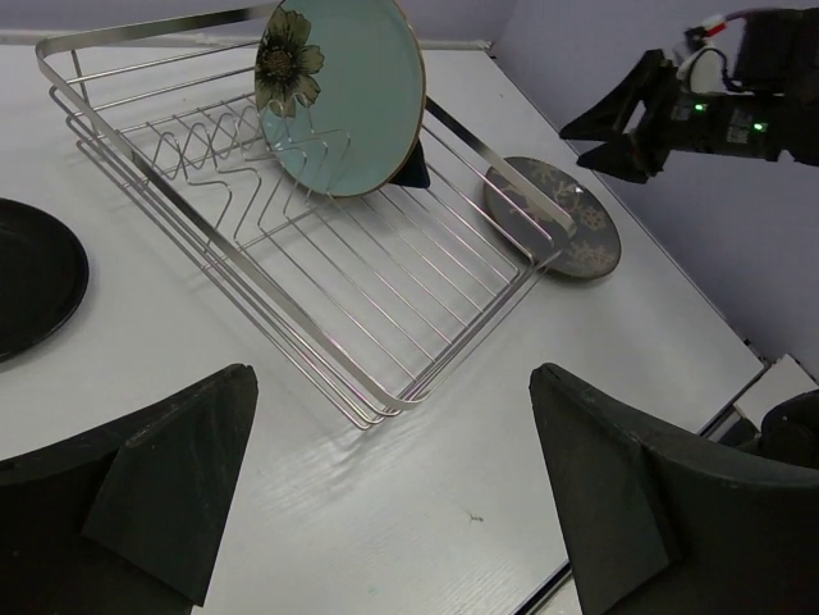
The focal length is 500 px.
Which side edge of the image, left or right, would the small black plate at pixel (44, 262) reach if pushed sideways along the longest route out?
Answer: Right
Poking the small black plate at pixel (44, 262) so it moves away from the image's vertical centre line: right or left side?
Answer: Right
